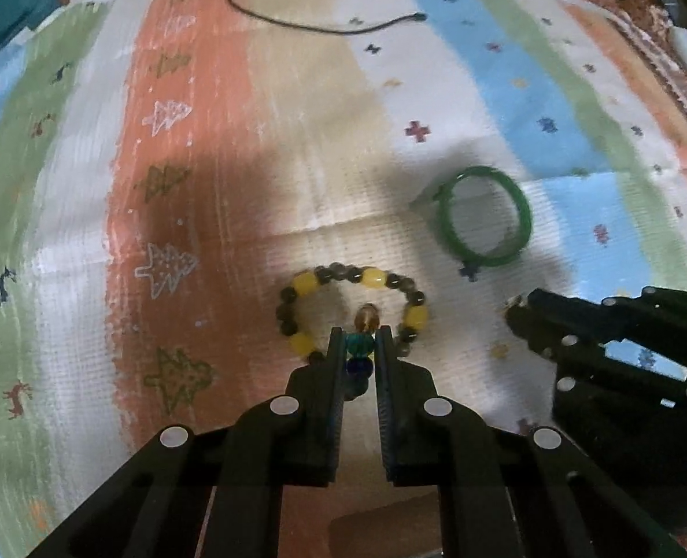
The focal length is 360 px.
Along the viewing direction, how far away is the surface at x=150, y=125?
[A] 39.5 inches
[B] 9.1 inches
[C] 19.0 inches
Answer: [B]
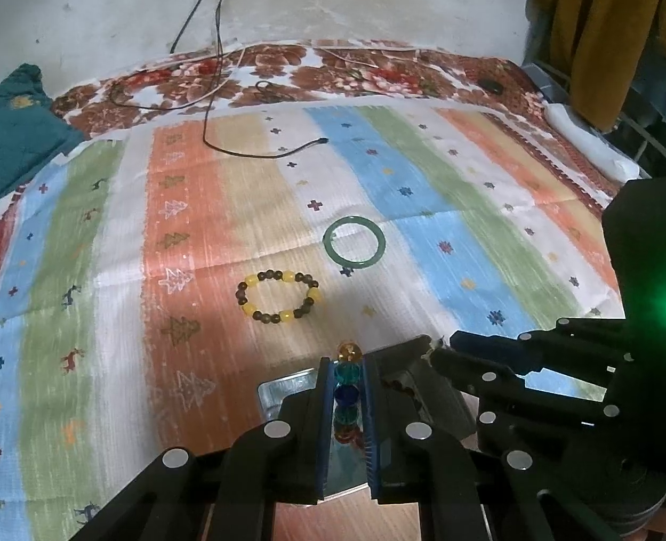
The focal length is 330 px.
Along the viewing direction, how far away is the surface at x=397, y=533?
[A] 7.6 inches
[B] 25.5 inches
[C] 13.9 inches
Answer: [A]
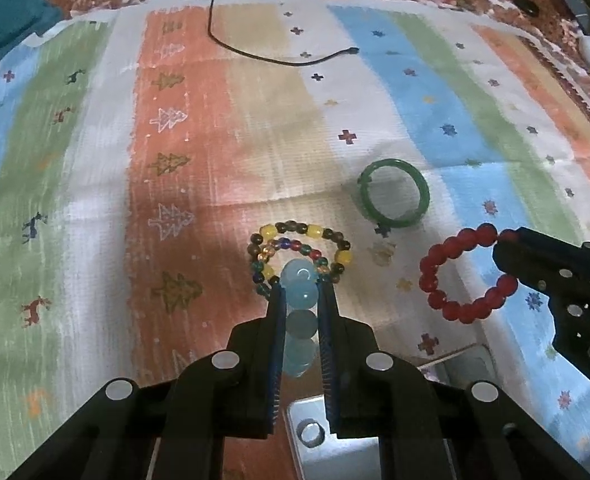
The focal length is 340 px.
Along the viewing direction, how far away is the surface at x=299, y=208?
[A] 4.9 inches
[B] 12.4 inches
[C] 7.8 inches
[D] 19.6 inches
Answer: [B]
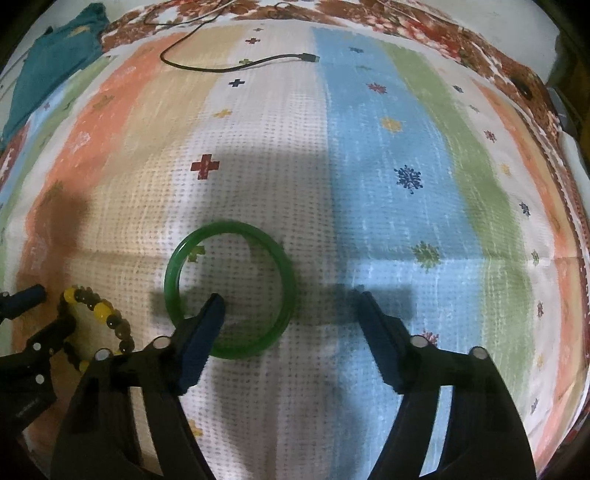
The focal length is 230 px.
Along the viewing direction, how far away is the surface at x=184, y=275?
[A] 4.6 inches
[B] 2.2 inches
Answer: [A]
